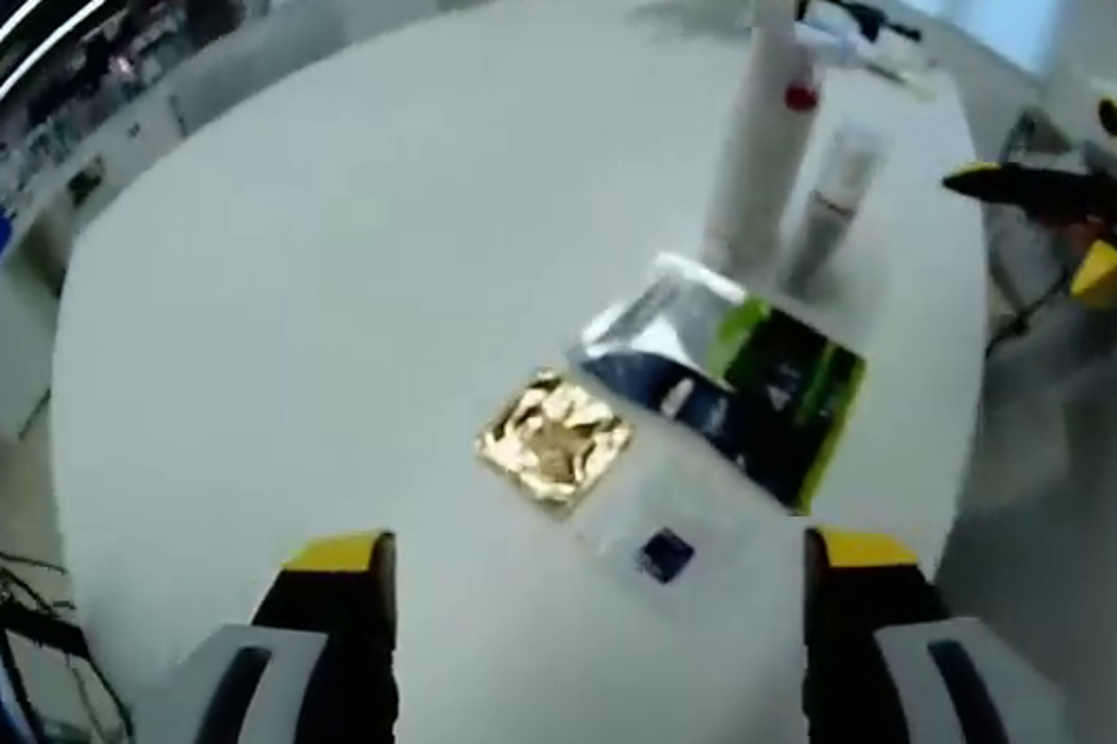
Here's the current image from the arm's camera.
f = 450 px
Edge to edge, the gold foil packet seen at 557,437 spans 6 cm.
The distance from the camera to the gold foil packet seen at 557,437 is 23 cm.
